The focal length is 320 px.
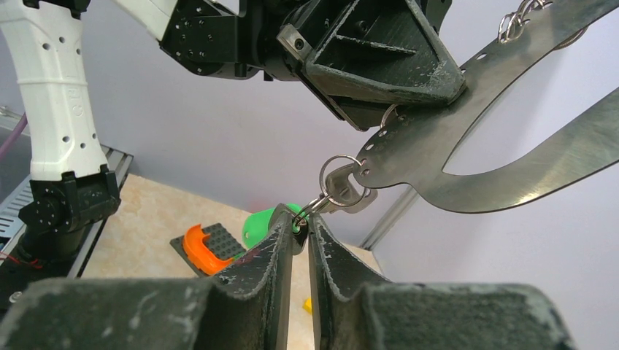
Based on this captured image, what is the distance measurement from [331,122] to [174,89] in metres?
0.360

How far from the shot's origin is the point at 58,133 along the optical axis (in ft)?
1.163

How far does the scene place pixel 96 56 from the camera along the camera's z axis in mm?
592

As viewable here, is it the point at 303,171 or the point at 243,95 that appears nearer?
the point at 243,95

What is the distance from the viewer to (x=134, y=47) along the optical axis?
1.958 ft

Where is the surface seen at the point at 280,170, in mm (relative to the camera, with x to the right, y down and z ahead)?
(-75, -16, 817)

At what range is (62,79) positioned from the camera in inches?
13.82

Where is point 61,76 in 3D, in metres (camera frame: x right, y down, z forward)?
(-0.279, -0.114, 0.351)

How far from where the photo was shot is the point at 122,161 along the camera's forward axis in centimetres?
68.8

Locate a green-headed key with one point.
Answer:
[265,222]

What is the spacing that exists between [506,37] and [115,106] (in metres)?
0.715

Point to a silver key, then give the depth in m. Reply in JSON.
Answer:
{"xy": [350, 191], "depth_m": 0.157}

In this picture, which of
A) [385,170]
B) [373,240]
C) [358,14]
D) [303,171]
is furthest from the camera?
[373,240]

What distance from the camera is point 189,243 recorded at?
570 millimetres

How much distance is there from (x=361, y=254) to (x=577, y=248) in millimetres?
512

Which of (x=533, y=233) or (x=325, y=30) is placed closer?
(x=325, y=30)

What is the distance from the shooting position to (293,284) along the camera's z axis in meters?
0.671

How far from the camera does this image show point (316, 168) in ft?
2.747

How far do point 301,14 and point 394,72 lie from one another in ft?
0.243
